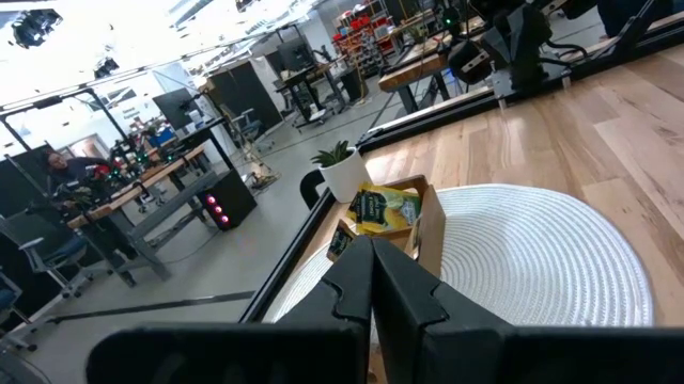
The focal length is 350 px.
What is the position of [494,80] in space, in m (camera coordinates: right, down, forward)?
(0.298, -0.230, 0.686)

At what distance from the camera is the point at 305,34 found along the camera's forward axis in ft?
18.016

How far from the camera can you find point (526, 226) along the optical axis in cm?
34.3

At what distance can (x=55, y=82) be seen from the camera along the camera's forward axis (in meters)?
4.194

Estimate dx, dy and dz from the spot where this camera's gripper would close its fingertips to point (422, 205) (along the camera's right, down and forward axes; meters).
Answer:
(0.077, -0.008, 0.278)

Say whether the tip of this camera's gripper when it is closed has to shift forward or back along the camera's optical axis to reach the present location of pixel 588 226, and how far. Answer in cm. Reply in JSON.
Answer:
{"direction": "forward", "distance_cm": 19.7}

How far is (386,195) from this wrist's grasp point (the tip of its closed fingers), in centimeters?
30.5

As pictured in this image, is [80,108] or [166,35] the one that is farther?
[166,35]

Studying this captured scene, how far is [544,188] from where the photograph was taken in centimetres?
38.5

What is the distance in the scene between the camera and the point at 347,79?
5.028 metres

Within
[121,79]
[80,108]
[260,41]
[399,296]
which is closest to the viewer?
[399,296]

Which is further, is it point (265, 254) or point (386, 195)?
point (265, 254)

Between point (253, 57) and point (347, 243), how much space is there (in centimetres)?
577.2

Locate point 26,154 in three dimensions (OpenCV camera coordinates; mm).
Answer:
(-3136, -411, 3369)

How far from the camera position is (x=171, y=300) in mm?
2846

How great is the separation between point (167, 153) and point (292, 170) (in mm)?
1619

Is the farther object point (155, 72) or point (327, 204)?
point (155, 72)

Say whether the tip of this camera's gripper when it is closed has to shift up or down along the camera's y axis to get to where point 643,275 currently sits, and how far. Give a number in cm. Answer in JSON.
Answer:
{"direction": "down", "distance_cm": 3.8}

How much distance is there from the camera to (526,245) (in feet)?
1.057

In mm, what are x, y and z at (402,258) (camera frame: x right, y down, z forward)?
(15, 16, 87)

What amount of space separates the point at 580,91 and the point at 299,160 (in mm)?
4086

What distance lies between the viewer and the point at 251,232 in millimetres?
3357

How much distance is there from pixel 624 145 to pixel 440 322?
44.6 cm

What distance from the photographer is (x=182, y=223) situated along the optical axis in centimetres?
413.4

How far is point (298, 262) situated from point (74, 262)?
4523 millimetres

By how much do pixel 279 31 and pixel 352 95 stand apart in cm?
169.1

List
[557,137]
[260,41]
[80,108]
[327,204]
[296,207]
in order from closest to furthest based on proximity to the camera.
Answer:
[557,137], [327,204], [296,207], [80,108], [260,41]
